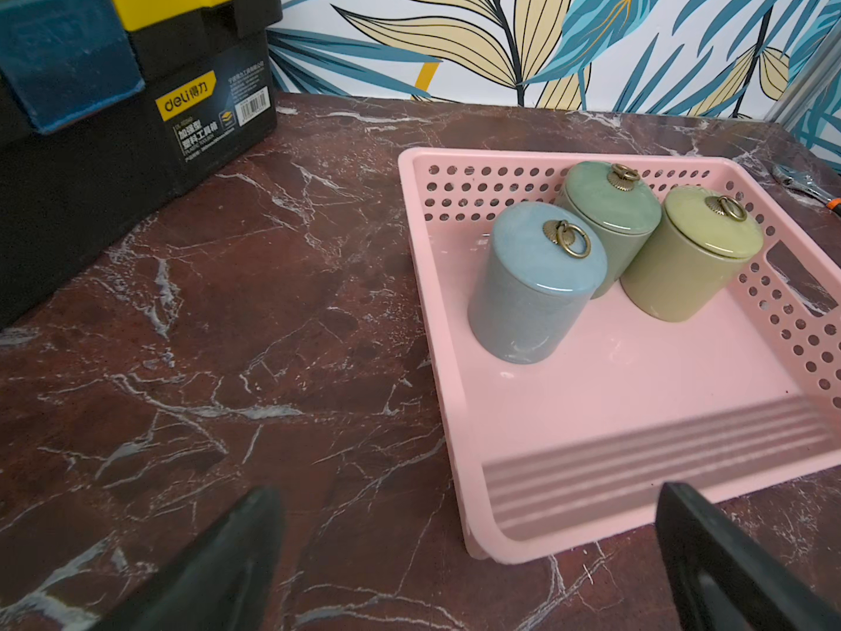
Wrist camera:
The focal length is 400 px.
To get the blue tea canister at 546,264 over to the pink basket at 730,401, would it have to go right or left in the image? right
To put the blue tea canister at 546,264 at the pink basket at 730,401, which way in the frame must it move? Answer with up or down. down
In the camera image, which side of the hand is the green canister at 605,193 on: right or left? right
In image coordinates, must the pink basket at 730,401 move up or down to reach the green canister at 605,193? up
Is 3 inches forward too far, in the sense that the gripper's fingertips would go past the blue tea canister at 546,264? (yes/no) no
